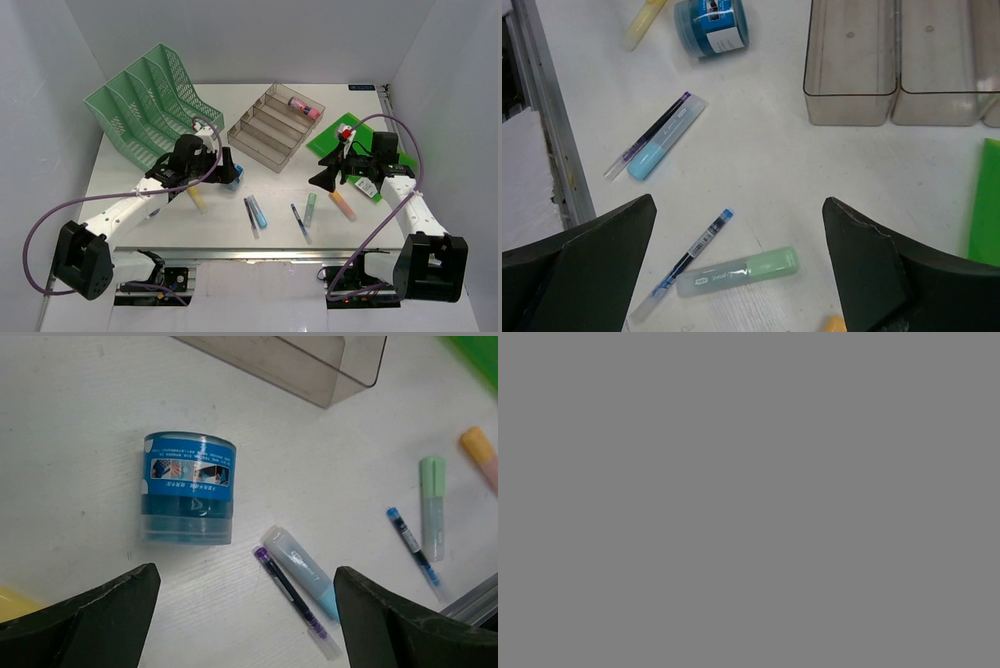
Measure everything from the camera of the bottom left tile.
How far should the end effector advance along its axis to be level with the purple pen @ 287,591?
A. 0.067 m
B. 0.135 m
A. 0.067 m

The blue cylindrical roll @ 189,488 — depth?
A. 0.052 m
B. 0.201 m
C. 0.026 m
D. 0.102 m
B. 0.201 m

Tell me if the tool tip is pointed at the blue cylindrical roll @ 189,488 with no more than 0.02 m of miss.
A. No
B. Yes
A. No

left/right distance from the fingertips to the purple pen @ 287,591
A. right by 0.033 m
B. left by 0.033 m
A. right by 0.033 m

